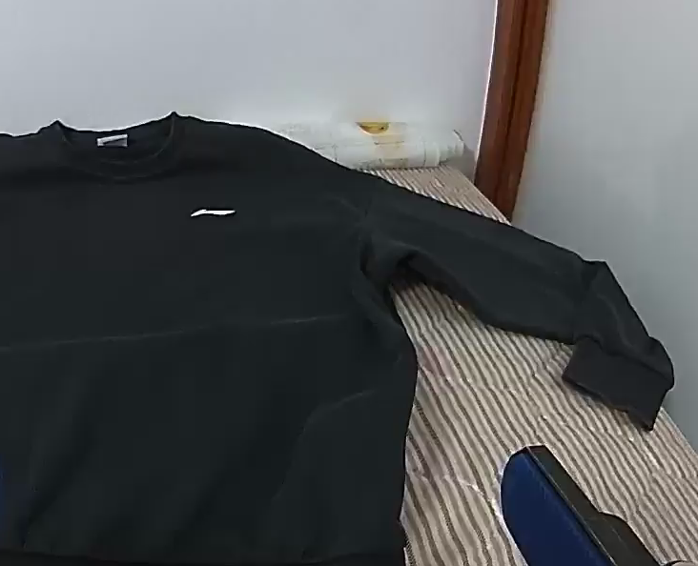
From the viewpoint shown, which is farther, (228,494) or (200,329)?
(200,329)

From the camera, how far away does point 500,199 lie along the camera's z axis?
0.906 meters

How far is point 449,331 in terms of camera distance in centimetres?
53.4

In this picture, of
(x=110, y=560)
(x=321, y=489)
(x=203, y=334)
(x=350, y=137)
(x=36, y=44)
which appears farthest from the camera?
(x=350, y=137)

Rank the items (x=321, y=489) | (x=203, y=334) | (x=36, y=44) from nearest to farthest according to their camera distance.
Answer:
(x=321, y=489) < (x=203, y=334) < (x=36, y=44)

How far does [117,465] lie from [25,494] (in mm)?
63

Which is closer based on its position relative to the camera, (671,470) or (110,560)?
(110,560)

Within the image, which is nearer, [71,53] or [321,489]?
[321,489]

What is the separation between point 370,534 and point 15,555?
0.210 meters

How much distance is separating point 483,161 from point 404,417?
0.603m

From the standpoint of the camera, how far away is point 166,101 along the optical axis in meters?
0.720

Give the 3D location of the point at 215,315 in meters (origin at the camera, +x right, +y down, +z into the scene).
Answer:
(-0.109, 0.027, 0.475)

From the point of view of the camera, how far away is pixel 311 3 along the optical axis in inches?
28.25

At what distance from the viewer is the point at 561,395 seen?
1.570 ft

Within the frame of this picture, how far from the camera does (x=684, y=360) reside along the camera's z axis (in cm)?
59.5

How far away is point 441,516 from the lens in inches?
14.50

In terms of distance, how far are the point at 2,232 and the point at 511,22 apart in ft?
2.355

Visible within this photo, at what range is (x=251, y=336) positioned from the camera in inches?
17.92

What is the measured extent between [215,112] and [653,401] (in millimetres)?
627

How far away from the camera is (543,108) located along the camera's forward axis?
2.598 ft

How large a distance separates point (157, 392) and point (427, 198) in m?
0.434

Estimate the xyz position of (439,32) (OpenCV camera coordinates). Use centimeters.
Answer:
(14.1, -36.0, 80.2)

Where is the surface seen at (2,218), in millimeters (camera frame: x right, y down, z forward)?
(-373, -70, 559)
